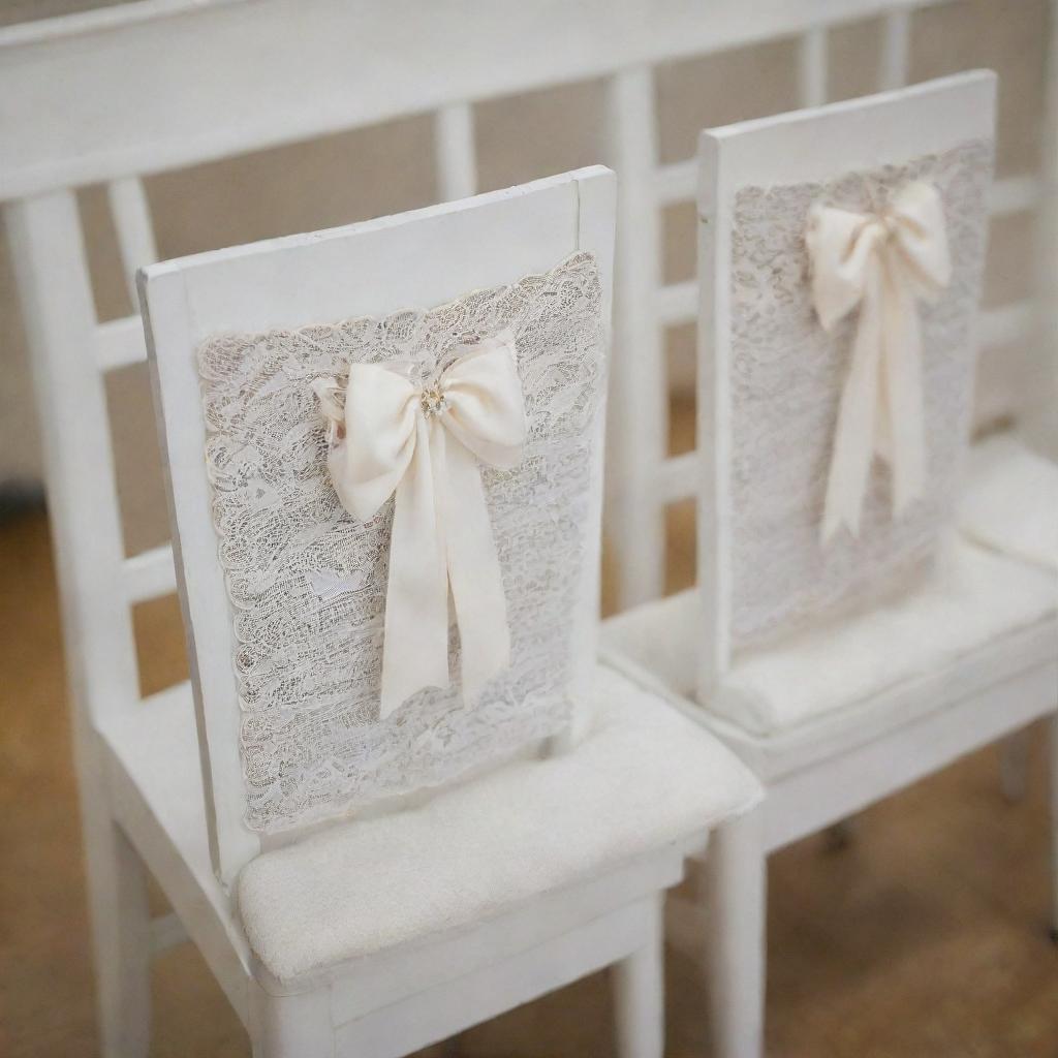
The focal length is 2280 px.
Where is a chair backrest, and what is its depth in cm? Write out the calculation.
Pixel: (300, 522)
Opposite edges: (230, 876), (447, 205)
Size in pixels = sqrt((447 - 230)^2 + (876 - 205)^2) = 705 px
Actual size ≈ 47.4 cm
Depth = focal length * actual size / size in pixels = 2280 * 47.4 / 705 = 153.3 cm
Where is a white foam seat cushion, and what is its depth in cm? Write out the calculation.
Pixel: (496, 836)
Opposite edges: (247, 933), (729, 751)
Size in pixels = sqrt((729 - 247)^2 + (933 - 751)^2) = 515 px
Actual size ≈ 37.4 cm
Depth = focal length * actual size / size in pixels = 2280 * 37.4 / 515 = 165.6 cm
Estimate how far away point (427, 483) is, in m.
1.505
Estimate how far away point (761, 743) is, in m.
1.805
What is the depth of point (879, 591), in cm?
193.8
